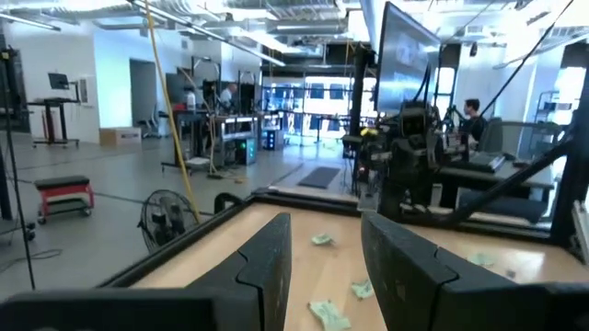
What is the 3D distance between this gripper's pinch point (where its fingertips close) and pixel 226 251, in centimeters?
47.8

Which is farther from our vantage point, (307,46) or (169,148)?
(169,148)

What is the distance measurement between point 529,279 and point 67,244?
2.878 meters

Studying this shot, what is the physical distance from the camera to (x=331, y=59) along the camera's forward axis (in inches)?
222.07

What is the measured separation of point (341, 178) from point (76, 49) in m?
5.589

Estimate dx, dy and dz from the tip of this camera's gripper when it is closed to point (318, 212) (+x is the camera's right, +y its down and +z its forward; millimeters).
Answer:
(47, 95, 664)

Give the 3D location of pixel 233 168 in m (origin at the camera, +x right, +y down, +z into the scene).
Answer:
(-1.076, 0.000, 5.068)

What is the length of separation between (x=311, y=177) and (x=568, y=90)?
4144 millimetres

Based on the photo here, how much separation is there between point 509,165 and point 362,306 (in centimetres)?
111.1

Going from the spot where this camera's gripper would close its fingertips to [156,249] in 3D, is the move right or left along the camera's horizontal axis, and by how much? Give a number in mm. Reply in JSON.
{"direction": "left", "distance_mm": 246}

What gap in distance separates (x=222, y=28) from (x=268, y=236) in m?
6.046

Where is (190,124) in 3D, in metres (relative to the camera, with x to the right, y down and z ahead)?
(-1.828, -0.764, 5.147)

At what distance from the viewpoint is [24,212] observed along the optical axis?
109.70 inches

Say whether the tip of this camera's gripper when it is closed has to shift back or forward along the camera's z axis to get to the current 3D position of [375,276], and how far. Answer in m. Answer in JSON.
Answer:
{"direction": "back", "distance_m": 0.018}

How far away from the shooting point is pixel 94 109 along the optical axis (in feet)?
19.422

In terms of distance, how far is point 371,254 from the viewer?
95mm

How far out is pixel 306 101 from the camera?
5598 mm

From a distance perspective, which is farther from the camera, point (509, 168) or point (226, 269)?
point (509, 168)

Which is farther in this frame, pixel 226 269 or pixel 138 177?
pixel 138 177

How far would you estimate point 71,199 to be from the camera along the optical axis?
9.484 ft

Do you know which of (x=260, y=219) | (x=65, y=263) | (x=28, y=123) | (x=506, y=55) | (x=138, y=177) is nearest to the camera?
(x=260, y=219)

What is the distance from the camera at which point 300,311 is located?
39.7 centimetres

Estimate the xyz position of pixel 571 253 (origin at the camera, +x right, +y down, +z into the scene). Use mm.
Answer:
(570, 175, 611)

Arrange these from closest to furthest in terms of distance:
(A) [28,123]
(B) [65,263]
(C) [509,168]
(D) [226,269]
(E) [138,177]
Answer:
(D) [226,269]
(C) [509,168]
(B) [65,263]
(E) [138,177]
(A) [28,123]

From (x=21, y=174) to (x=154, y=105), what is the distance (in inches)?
115.53

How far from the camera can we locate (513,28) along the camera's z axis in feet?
14.462

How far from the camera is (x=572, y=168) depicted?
1.988 feet
